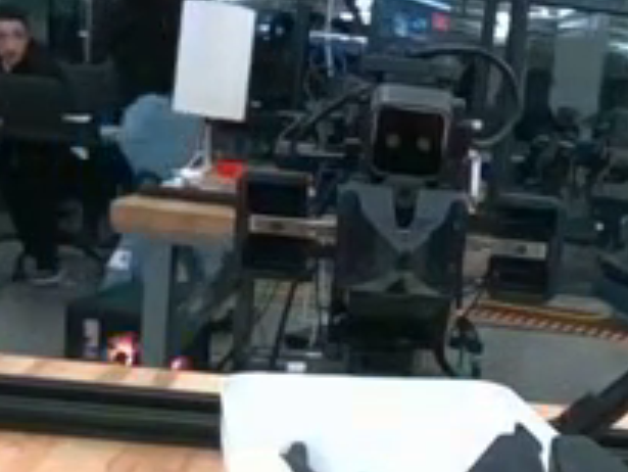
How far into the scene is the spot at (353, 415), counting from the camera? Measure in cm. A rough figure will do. 67 cm
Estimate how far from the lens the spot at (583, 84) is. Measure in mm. 4500 mm
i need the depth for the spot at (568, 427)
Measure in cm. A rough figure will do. 73 cm
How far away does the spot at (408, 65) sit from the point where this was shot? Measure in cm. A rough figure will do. 63 cm
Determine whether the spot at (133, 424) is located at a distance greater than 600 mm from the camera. yep
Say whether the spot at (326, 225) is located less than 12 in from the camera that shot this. nope
